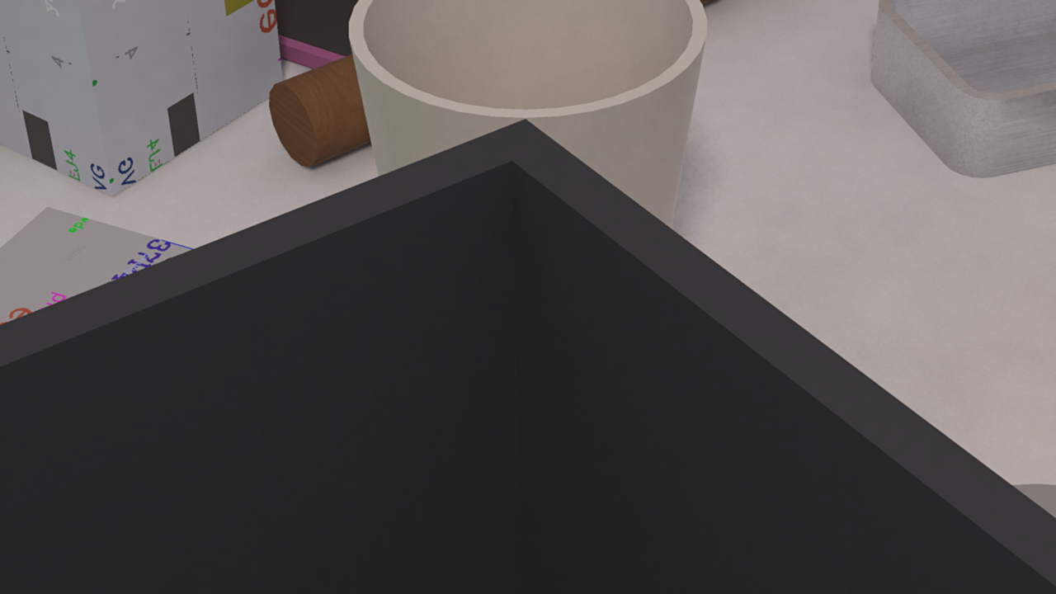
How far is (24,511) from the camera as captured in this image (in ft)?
0.734

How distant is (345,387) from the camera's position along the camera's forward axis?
0.803ft

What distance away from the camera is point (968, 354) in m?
0.477

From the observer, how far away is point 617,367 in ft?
0.784

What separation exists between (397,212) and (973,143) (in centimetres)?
32.9

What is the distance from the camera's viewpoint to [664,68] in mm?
430

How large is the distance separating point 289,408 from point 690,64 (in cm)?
17.7

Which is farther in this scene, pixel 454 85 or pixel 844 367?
pixel 454 85

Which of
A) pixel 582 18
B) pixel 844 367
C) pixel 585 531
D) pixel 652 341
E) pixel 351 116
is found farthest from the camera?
pixel 351 116

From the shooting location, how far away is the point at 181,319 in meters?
0.223

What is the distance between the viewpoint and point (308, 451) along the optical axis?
247 millimetres

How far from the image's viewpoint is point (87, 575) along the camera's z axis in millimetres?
235

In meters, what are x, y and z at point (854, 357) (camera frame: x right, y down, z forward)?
(0.080, 0.015, 0.477)

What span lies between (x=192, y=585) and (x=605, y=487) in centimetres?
5.5

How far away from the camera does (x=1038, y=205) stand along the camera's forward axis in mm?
527

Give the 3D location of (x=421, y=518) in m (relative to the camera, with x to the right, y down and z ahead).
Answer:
(-0.015, 0.031, 0.267)

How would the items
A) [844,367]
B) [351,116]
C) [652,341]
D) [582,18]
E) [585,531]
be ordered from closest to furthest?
[844,367] → [652,341] → [585,531] → [582,18] → [351,116]

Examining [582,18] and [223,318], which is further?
[582,18]

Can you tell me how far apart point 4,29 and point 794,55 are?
23.3 cm

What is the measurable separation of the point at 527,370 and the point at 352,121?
286mm

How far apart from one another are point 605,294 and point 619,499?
32 millimetres

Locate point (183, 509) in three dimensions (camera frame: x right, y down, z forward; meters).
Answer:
(-0.043, 0.026, 0.239)
